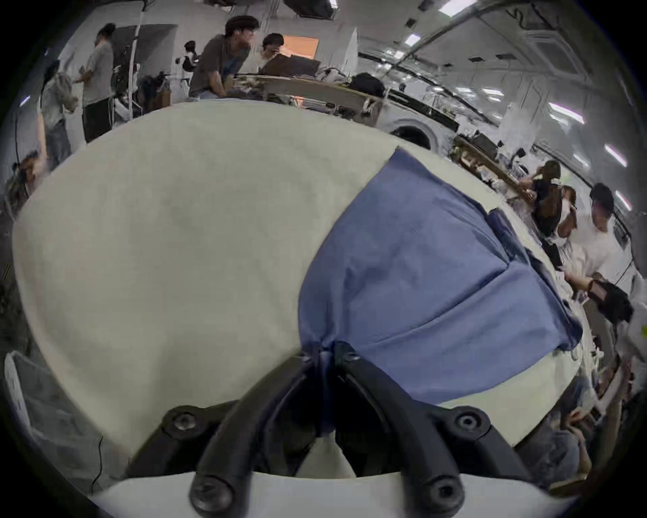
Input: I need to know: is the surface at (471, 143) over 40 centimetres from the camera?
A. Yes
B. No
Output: A
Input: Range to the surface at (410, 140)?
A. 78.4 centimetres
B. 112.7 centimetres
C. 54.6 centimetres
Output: B
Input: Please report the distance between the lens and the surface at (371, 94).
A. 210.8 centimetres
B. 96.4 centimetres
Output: B
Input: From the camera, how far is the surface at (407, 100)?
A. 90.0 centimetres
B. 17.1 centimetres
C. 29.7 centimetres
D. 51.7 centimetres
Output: A
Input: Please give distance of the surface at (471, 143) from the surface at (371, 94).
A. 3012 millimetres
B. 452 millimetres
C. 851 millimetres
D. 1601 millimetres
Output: C
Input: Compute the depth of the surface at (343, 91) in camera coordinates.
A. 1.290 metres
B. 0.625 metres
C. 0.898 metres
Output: C
